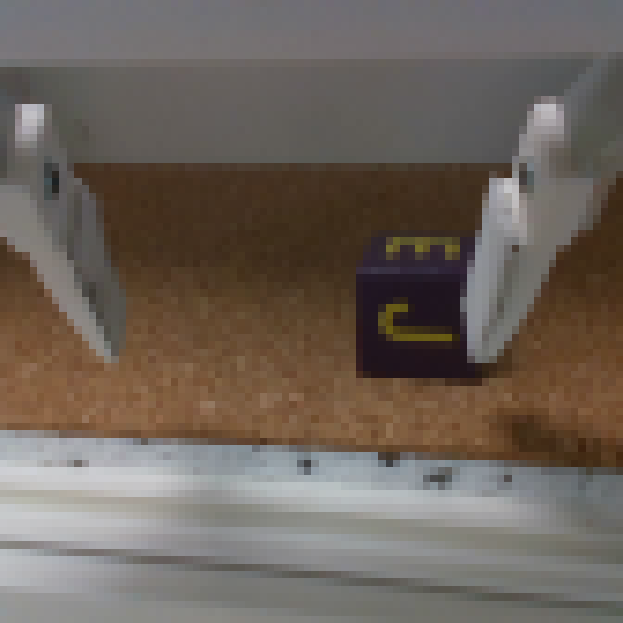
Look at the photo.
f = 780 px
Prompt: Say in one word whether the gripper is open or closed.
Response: Open

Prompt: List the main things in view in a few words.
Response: Gripper fingers, dark purple lettered cube, brown speckled surface, white ledge

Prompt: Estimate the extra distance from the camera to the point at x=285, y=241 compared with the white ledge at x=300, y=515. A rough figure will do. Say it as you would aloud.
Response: One hundred fifty-six millimetres.

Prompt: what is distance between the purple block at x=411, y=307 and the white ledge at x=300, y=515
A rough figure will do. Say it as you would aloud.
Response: Sixty-five millimetres.

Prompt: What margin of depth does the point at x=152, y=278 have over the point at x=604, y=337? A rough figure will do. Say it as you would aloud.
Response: Sixty-two millimetres.

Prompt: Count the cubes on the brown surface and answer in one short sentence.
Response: There is one cube on the brown surface.

